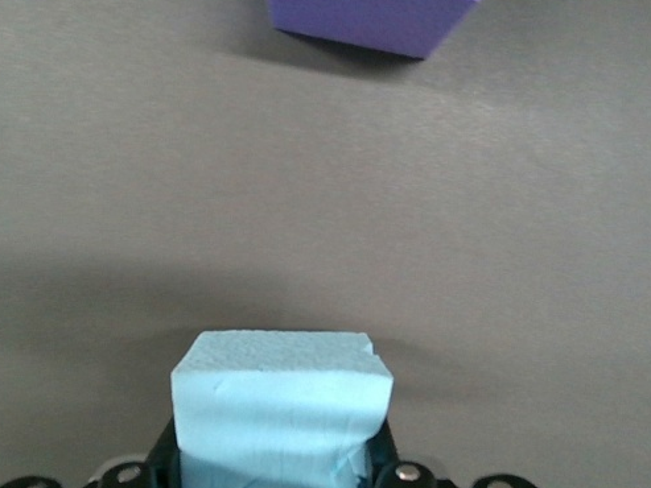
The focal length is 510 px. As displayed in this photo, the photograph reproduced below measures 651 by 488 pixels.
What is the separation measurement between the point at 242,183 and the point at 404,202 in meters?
0.066

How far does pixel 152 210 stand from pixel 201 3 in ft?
0.273

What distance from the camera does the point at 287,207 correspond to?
206 mm

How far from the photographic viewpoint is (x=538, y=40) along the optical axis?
0.207 meters

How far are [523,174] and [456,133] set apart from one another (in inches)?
1.27

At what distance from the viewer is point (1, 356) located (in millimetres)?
202

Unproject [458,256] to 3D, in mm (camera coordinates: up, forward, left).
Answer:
(-5, 211, -54)

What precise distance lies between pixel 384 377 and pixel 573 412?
0.126m

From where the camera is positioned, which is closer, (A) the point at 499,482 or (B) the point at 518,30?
(A) the point at 499,482

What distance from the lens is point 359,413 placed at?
137mm

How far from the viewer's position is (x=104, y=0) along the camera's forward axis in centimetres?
19.6

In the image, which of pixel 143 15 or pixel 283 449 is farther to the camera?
pixel 143 15

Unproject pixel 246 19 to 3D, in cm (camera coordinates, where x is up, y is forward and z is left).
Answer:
(8.8, 20.0, 3.1)

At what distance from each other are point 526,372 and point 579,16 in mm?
146

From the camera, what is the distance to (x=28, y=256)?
0.200m

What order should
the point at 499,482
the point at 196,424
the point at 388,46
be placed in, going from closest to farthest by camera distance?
1. the point at 499,482
2. the point at 196,424
3. the point at 388,46

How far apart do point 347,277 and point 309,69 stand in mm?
84

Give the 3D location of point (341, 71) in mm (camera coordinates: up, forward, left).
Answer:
(68, 203, -6)

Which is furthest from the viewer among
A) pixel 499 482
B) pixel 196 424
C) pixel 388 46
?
pixel 388 46

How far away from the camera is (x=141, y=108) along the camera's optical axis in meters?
0.199

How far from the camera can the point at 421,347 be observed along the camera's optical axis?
21.3 centimetres

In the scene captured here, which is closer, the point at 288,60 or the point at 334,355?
the point at 334,355

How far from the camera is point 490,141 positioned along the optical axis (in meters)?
0.209
